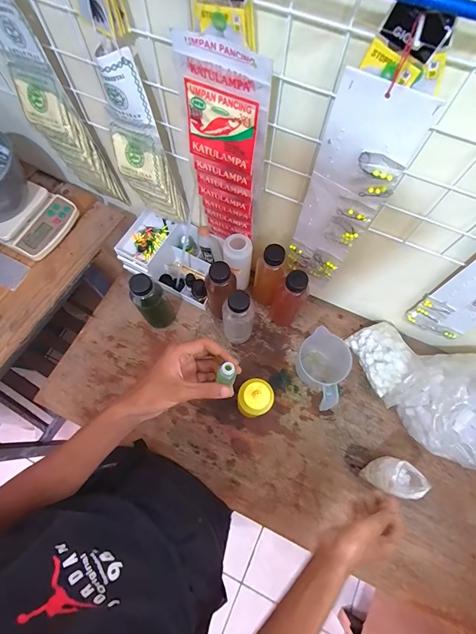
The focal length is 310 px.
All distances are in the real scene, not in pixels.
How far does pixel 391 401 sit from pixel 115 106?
27.19 inches

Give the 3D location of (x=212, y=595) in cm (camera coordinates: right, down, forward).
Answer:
(-3.7, 39.7, 44.1)

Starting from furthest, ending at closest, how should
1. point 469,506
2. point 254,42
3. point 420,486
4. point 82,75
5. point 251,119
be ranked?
point 469,506
point 420,486
point 82,75
point 251,119
point 254,42

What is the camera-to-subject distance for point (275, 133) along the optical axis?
42.0 centimetres

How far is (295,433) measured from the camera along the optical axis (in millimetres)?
664

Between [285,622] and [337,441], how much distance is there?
0.340 meters

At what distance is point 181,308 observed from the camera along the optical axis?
0.759 m

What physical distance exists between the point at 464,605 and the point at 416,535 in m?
0.120

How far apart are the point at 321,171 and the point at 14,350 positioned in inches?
26.51

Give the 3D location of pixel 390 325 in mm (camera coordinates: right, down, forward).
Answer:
(345, 18, 701)

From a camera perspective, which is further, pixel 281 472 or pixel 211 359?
pixel 281 472

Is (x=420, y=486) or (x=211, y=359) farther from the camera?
(x=420, y=486)

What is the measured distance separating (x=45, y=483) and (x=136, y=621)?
0.633ft

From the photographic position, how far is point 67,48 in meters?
0.438

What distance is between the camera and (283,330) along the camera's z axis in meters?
0.743

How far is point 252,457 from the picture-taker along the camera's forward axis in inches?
25.33

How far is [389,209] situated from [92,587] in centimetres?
55.1

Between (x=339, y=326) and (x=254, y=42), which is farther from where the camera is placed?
(x=339, y=326)

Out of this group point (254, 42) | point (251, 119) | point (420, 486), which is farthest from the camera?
point (420, 486)

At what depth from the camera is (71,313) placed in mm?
1278

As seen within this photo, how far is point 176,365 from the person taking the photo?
379 mm

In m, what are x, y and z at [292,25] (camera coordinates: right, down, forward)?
(0.054, -0.290, 0.308)

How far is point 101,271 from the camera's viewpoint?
0.888 m
